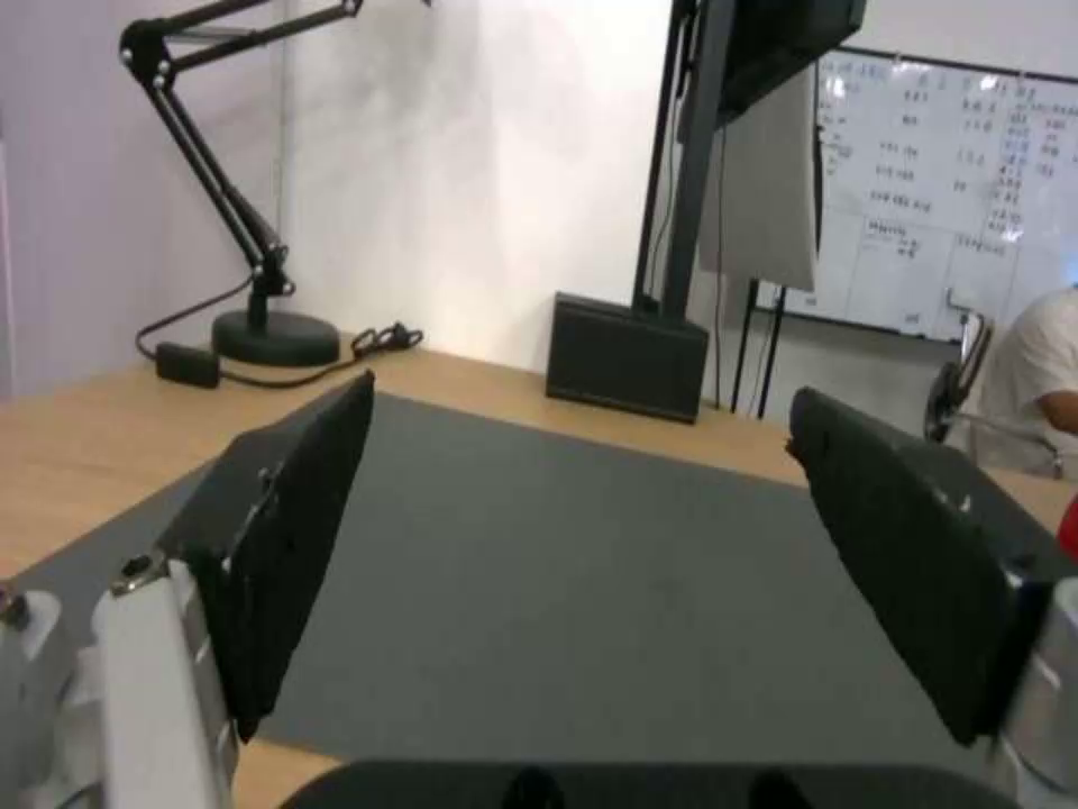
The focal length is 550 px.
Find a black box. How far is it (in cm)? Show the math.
Position in the image: (619, 357)
Edge pixels: (551, 343), (703, 372)
Apparent size = sqrt((703 - 551)**2 + (372 - 343)**2) = 155 px
Real size ~ 19.4 cm
Depth = focal length * real size / apparent size = 550 * 19.4 / 155 = 68.8 cm
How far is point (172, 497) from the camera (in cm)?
34.0
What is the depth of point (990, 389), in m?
2.00
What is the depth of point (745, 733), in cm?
25.4
